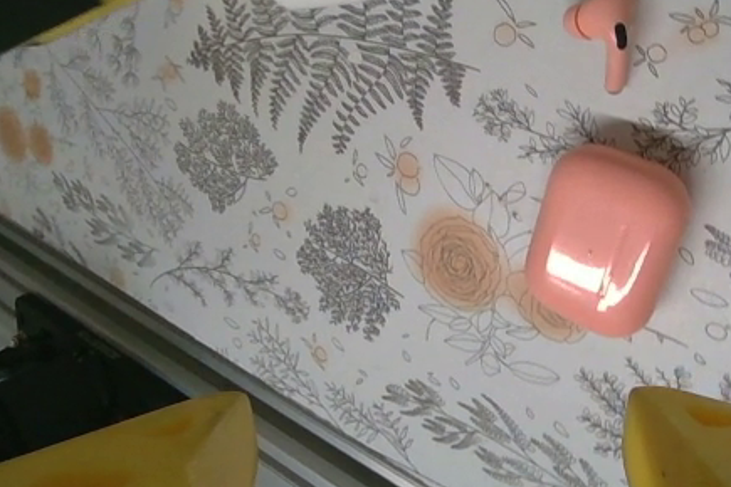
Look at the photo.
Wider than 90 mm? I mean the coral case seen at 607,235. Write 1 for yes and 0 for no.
0
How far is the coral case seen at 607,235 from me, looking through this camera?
7.9 in
